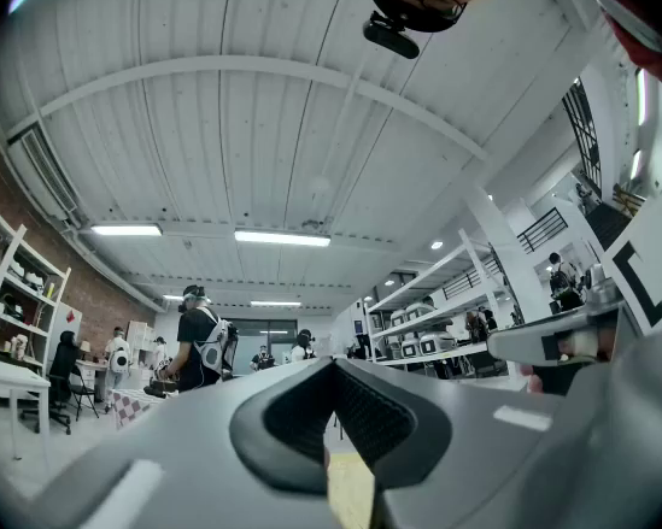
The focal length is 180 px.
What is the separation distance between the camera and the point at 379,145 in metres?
1.663

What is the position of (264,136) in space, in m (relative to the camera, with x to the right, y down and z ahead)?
(-0.633, -1.233, 1.477)

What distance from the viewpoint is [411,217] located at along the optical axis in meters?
2.664

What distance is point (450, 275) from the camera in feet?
6.655

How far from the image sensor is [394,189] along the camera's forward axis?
219.3cm

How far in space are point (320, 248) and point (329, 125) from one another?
201.0 centimetres

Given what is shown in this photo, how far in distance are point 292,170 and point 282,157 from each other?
189mm

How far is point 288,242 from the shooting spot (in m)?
2.315

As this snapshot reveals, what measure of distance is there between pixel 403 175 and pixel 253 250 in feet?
8.477

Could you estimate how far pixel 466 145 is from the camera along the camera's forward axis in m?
1.436

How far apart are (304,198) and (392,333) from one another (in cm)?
224.2

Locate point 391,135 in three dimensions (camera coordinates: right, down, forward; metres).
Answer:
(0.611, -1.316, 1.571)

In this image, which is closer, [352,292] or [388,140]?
[388,140]

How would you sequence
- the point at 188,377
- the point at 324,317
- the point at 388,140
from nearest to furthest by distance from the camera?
the point at 188,377
the point at 388,140
the point at 324,317

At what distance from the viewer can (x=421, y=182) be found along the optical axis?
2096mm

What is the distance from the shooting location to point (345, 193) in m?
2.193

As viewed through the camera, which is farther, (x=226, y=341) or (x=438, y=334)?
(x=438, y=334)

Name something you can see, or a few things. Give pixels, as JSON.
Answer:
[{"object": "yellow table", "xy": [351, 495]}]
